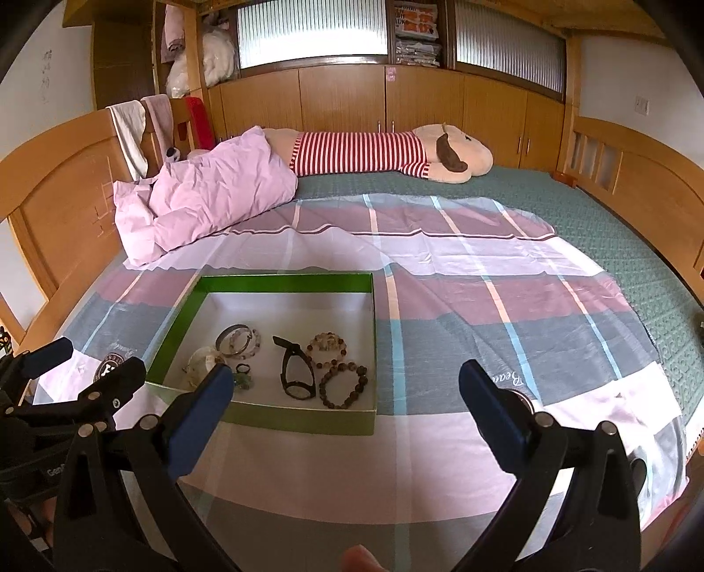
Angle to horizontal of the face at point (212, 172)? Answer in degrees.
26 degrees

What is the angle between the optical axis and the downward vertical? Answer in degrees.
50 degrees

